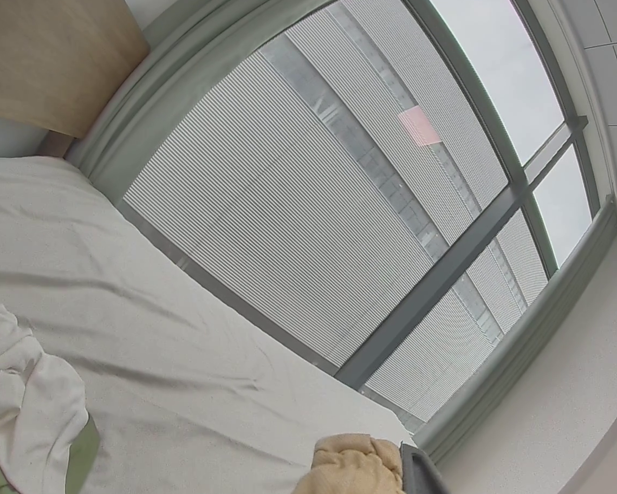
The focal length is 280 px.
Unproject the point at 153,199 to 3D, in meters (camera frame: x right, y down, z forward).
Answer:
(-0.618, -0.202, 1.099)

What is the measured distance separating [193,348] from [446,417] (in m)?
1.595

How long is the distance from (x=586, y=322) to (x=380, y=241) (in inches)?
69.36

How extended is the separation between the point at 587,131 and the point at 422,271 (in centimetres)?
175.7

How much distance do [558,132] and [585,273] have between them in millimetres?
1129

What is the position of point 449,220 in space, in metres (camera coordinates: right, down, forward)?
(0.779, -0.171, 1.449)

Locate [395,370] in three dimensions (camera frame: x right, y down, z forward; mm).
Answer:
(471, 692, 1411)

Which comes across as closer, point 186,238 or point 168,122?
point 168,122

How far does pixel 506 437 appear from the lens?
4.164 feet

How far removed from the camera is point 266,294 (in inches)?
50.10

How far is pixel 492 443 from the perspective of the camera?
1.304m

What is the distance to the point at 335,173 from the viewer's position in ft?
4.181

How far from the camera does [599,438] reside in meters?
0.801

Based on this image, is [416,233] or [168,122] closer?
[168,122]

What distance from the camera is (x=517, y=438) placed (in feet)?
3.958

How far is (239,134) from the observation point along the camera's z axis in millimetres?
1158

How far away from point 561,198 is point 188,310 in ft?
7.646

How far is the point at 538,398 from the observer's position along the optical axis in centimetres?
128.1

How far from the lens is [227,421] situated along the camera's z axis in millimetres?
496

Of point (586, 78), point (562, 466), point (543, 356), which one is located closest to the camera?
point (562, 466)

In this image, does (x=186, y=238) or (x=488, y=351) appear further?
(x=488, y=351)

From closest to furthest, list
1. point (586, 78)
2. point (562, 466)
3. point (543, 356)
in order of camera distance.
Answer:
point (562, 466)
point (586, 78)
point (543, 356)

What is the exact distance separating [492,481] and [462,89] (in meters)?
2.443
